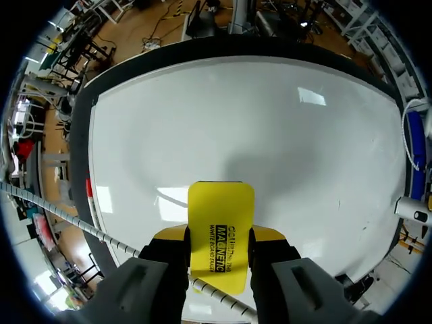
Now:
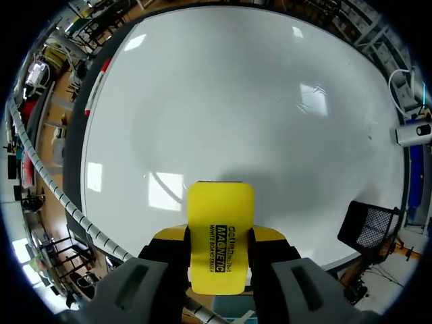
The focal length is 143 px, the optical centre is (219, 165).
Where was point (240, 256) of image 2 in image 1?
moved
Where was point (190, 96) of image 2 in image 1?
hidden
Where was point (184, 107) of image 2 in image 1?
hidden
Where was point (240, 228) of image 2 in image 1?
moved
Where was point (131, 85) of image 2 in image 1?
[138, 240]
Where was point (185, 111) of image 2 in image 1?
hidden
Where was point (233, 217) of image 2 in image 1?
moved
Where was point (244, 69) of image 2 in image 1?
hidden
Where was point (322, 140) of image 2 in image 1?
hidden
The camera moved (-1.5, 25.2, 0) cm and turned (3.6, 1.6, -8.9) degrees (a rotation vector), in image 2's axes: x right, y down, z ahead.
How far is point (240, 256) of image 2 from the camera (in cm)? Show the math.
In image 1: it moved, so can't triangulate
Estimated depth ≈ 8.6 cm
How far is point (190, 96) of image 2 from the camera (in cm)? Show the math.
In image 1: hidden, so can't triangulate
Estimated depth ≈ 17.3 cm
